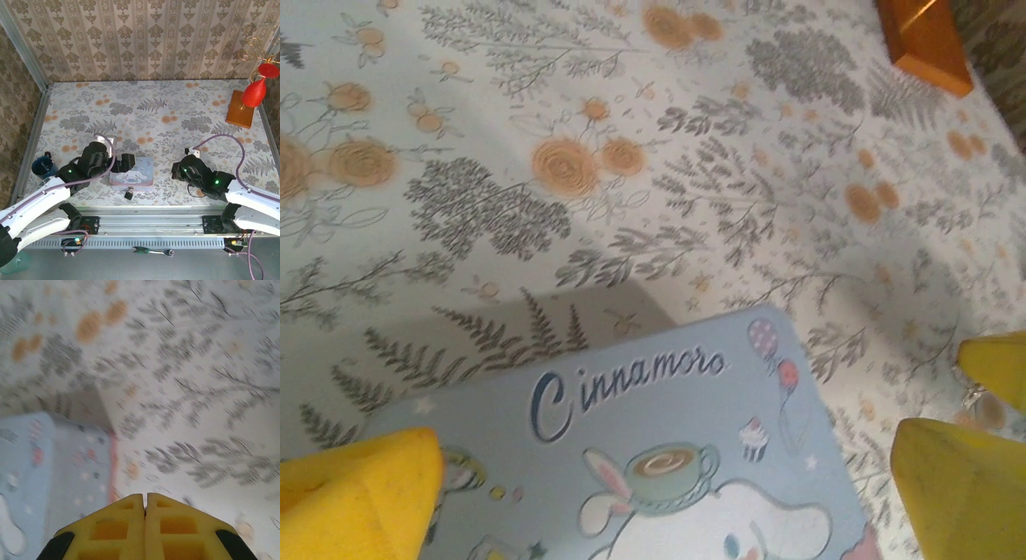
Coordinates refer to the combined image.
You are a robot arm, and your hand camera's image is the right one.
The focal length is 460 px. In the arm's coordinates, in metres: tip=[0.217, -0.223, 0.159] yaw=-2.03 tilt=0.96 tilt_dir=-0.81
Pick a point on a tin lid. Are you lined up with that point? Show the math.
Tin lid: at (665, 421)
Spot straight below the gripper: (573, 463)
Error right in the picture ≈ 0.033 m
Error up in the picture ≈ 0.015 m
Picture right, in the arm's axes = (cos(yaw), sin(yaw)) = (cos(-2.03), sin(-2.03)) = (-0.443, -0.896)
Picture up, in the arm's axes = (-sin(yaw), cos(yaw)) = (0.896, -0.443)
Move = error right × picture right + error up × picture up = 0.033 × (-0.443, -0.896) + 0.015 × (0.896, -0.443) = (-0.001, -0.036) m
New position = tip + move = (0.217, -0.223) + (-0.001, -0.036) = (0.216, -0.259) m
Distance to move = √((-0.001)² + (-0.036)²) = 0.036 m
Lined up (within 0.02 m)? 0.036 ≥ 0.02, so no
